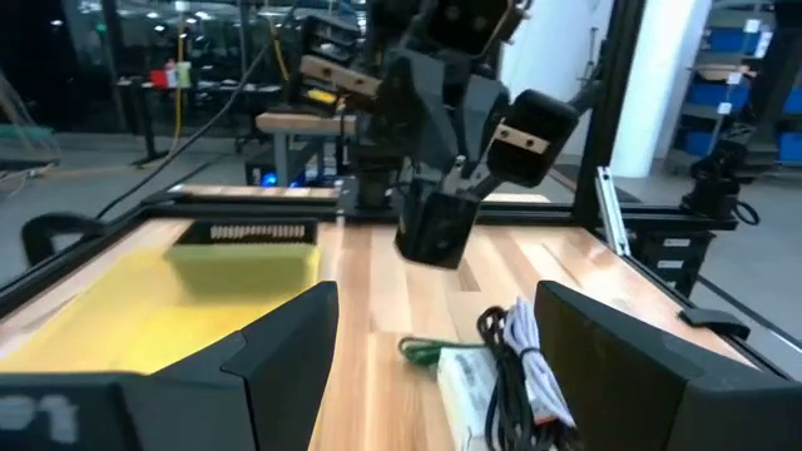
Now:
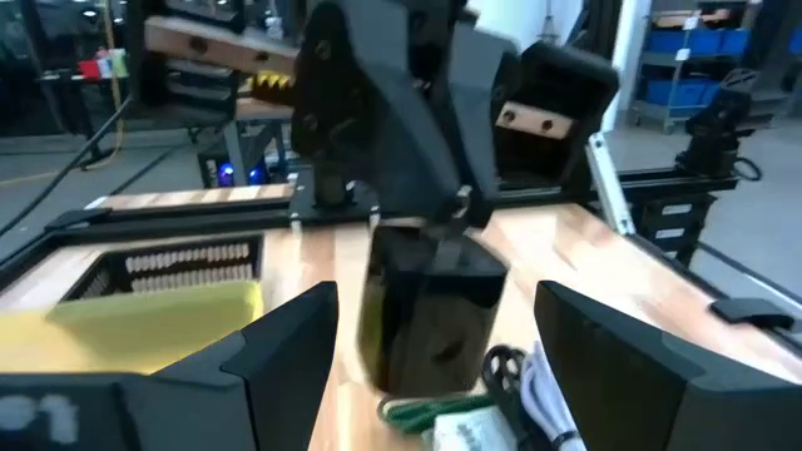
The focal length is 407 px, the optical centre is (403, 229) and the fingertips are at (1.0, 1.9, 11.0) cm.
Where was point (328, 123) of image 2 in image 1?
[392, 122]
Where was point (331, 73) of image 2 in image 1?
[398, 94]
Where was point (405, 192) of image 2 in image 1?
[430, 156]
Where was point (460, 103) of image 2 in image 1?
[467, 118]
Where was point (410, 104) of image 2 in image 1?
[441, 116]
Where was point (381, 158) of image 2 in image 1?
[422, 144]
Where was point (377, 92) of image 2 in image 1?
[423, 107]
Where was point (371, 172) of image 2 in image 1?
[416, 150]
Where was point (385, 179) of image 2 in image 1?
[421, 152]
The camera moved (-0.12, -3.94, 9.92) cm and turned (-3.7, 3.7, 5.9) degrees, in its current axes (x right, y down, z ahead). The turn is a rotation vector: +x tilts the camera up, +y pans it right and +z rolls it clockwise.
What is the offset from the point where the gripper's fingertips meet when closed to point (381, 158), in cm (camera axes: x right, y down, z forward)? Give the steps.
Same point in image 1: (422, 144)
Lens distortion: small
With the camera's turn undone = (422, 144) rotated by (3.7, -3.7, -5.9) degrees = (385, 116)
Shift in y = 116 - 158 = -42 px
Pixels from centre = 116 - 229 = -113 px
Depth = (focal length * move down - pixels from centre * move ahead) / shift = (407 * (-3.94) - (-113) * 9.92) / (-42) = (-1603.58 - (-1120.96)) / (-42) = -482.62 / (-42) = 11.5 cm
Right of the camera = (x - centre x) * depth / focal length = (381 - 403) * 11.5 / 407 = -0.6 cm
Down from the camera = (y - centre y) * depth / focal length = (158 - 229) * 11.5 / 407 = -2.0 cm
From the fingertips = (right, down, depth) - fingertips = (-0.6, -2.0, 11.5) - (1.0, 1.9, 11.0) = (-1.6, -3.9, 0.5) cm
Is that point where the fingertips would close? no
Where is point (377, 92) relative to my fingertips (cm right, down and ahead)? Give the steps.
Same point in image 1: (423, 107)
Lens distortion: small, but the point shifts too little to triangulate reliably
Estimated depth ~ 11.7 cm
Right of the camera = (x - centre x) * depth / focal length = (377 - 403) * 11.7 / 407 = -0.7 cm
Down from the camera = (y - centre y) * depth / focal length = (92 - 229) * 11.7 / 407 = -3.9 cm
From the fingertips = (right, down, depth) - fingertips = (-0.7, -3.9, 11.7) - (1.0, 1.9, 11.0) = (-1.7, -5.8, 0.7) cm
Is that point where the fingertips would close? no
